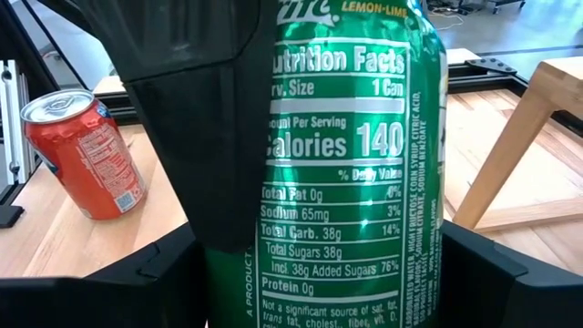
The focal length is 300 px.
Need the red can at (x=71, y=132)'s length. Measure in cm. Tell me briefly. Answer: 12.7 cm or so.
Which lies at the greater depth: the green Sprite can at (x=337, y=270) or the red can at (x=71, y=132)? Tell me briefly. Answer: The red can lies farther out.
